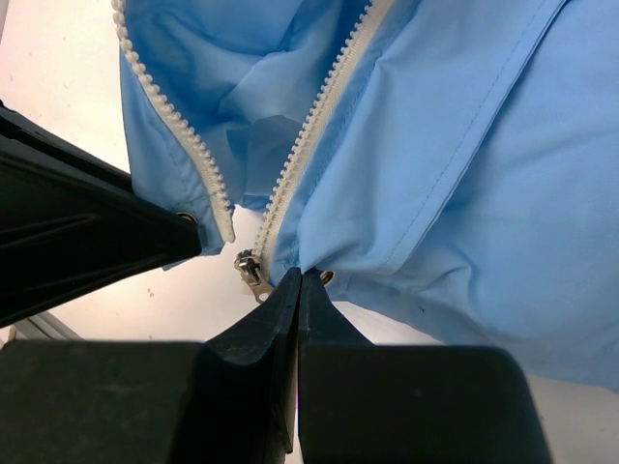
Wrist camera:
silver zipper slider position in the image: column 250, row 269
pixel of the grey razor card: not in frame
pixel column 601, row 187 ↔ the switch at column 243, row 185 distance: switch not found
